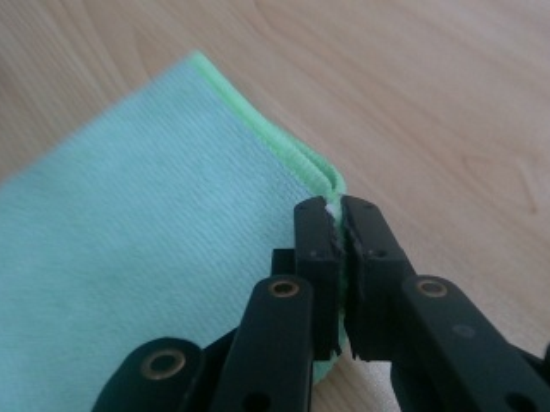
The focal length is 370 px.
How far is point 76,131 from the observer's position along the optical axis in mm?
156

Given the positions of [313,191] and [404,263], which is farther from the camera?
[313,191]

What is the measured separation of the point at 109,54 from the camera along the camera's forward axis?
0.565ft

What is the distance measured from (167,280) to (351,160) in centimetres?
7.8

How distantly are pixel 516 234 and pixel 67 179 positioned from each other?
152 mm

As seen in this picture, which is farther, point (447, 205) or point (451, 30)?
point (451, 30)

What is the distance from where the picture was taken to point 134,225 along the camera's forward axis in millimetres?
114

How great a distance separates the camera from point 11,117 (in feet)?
0.529

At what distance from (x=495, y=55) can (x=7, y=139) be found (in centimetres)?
20.7

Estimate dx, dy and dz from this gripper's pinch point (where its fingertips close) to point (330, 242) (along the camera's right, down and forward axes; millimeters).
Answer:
(-4, 2, -31)

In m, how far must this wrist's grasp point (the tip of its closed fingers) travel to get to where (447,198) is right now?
0.050

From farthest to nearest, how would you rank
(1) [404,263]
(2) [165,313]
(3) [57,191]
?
(3) [57,191] > (2) [165,313] > (1) [404,263]

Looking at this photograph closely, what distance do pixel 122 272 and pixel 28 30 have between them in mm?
148

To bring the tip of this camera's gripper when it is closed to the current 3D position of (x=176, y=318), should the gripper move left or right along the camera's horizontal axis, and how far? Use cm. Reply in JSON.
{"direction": "left", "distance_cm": 4.2}

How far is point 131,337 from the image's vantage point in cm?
9.7

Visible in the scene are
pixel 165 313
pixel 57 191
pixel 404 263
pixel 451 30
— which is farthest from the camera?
pixel 451 30

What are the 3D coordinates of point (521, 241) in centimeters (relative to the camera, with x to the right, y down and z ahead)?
(8.4, 1.2, 12.1)

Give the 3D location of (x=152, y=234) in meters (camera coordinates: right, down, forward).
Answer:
(-0.036, 0.008, 0.112)

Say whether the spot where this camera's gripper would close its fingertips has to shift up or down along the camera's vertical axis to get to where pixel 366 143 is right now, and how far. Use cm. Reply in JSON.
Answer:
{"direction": "up", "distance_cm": 3.1}

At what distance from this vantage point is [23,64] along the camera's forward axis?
0.174 metres

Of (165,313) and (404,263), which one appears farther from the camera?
(165,313)

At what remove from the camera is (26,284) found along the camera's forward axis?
105 millimetres

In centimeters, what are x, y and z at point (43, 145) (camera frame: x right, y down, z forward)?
(-9.1, -2.4, 15.4)

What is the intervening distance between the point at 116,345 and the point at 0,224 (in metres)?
0.057

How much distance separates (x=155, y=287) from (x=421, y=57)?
5.53 inches

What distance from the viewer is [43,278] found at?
105 millimetres

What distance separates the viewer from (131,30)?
178 mm
